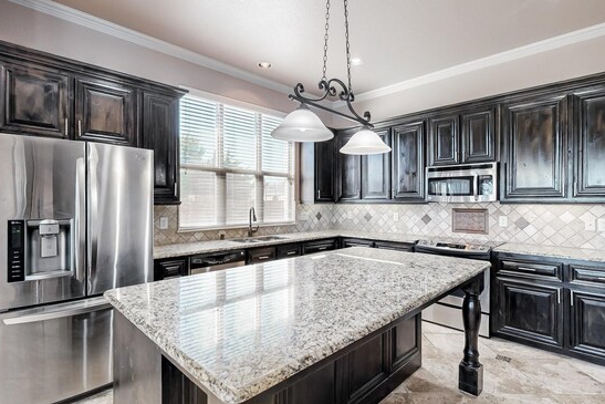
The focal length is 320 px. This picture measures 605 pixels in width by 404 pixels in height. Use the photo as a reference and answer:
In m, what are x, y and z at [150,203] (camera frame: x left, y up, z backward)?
(1.25, -0.01, -2.65)

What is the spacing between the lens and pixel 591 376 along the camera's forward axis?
8.32 feet

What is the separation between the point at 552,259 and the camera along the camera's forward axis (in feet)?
9.38

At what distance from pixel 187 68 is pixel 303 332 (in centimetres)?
350

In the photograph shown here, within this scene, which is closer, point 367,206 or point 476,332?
point 476,332

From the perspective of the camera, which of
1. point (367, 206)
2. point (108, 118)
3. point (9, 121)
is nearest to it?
point (9, 121)

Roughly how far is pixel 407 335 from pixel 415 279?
3.22 feet

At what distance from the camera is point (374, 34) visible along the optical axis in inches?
124

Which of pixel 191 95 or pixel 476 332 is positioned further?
pixel 191 95

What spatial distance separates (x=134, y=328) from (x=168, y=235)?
218cm

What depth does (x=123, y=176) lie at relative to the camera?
248 centimetres

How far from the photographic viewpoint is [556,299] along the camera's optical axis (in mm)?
2853

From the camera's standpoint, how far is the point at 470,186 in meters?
3.57

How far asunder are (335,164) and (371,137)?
2.69 m

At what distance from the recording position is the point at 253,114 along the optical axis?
14.3 feet

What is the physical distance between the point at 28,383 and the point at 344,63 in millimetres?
4014

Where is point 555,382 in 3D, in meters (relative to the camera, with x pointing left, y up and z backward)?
(-1.96, -1.39, -2.47)

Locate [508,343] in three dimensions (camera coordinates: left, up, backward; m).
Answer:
(-2.01, -1.38, -3.12)

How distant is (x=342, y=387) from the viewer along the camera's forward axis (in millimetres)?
1906

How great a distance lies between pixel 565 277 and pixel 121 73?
4254mm

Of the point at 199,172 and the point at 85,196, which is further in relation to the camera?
the point at 199,172

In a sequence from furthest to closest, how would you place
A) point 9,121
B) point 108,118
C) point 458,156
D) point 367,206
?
point 367,206, point 458,156, point 108,118, point 9,121

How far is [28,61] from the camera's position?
2330 millimetres
